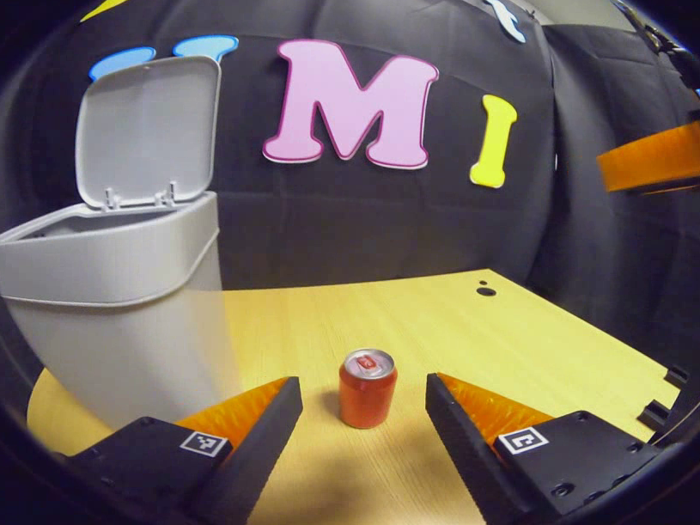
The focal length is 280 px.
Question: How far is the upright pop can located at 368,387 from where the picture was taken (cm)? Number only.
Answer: 23.3

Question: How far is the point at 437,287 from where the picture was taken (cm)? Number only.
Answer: 70.0

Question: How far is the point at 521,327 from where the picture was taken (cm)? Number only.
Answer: 50.1

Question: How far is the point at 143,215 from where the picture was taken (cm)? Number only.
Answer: 26.0

